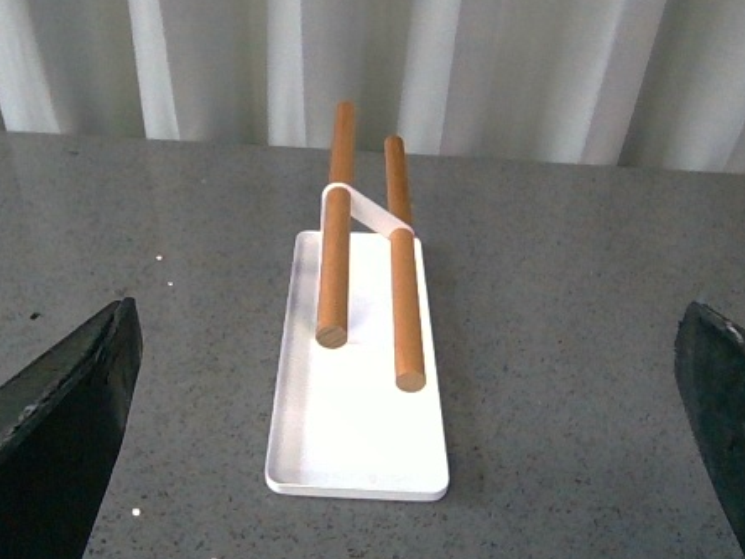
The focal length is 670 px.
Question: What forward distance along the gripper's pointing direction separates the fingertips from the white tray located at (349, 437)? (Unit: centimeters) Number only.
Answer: 19.6

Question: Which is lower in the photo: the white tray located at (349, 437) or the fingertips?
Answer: the white tray located at (349, 437)

